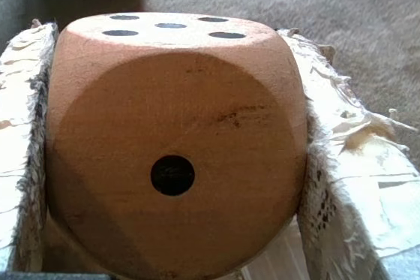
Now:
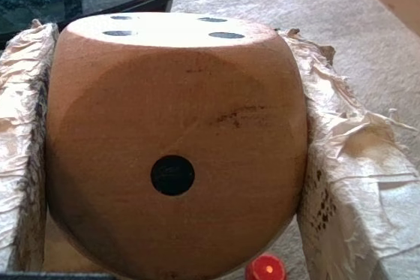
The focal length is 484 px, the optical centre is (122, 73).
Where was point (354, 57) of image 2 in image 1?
out of view
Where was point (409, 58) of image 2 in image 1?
out of view
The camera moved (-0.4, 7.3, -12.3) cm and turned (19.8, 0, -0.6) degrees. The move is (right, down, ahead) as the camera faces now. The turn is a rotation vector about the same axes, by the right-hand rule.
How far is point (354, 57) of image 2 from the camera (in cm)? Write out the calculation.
Same point in image 1: out of view, so can't triangulate
Depth by eye ≈ 112.1 cm
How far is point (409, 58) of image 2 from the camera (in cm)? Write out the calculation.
Same point in image 1: out of view, so can't triangulate
Depth by eye ≈ 111.7 cm
